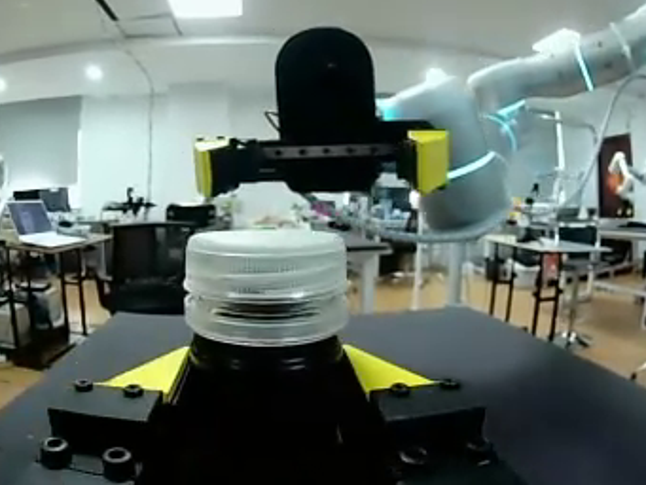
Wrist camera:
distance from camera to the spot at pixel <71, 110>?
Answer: ~4.205 meters
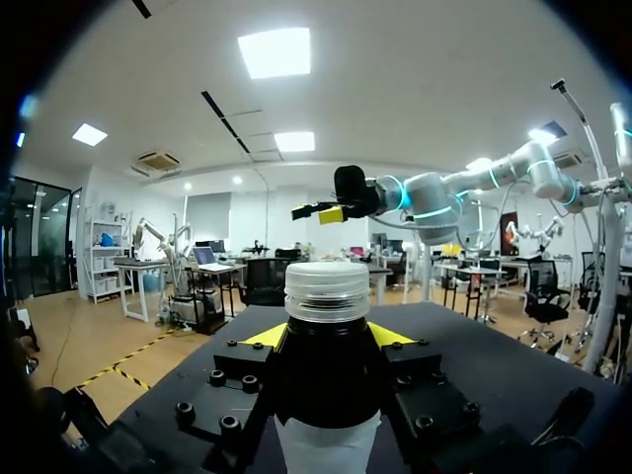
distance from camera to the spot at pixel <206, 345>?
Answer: ~0.358 meters
